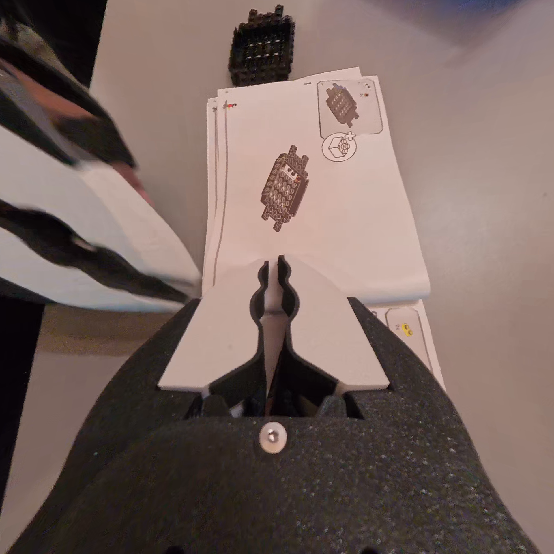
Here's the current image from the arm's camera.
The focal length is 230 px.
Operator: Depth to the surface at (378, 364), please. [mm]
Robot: 69 millimetres
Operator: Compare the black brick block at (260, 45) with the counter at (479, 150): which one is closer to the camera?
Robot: the counter
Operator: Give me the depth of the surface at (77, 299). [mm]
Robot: 102 millimetres
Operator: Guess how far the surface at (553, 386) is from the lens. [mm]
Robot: 111 millimetres
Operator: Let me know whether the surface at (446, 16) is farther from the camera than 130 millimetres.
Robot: yep
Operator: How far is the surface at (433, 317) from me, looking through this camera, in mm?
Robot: 128 millimetres
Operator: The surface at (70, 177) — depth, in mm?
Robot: 81 millimetres
